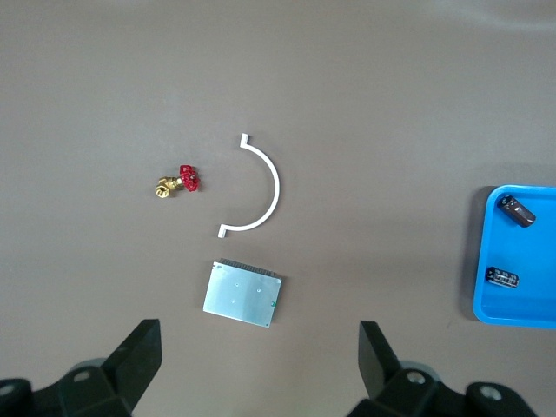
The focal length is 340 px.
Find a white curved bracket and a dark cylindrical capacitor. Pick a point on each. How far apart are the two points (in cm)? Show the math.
White curved bracket: at (244, 143), depth ≈ 61.8 cm
Dark cylindrical capacitor: at (510, 206), depth ≈ 60.5 cm
Gap in the image plane ≈ 49.6 cm
Depth gap = 61.8 - 60.5 = 1.3 cm
Distance = sqrt(gap in the image plane^2 + depth gap^2) = sqrt(49.6^2 + 1.3^2) = 49.6 cm
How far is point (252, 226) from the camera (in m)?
0.629
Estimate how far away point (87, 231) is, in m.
0.659
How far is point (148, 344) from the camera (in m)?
0.137
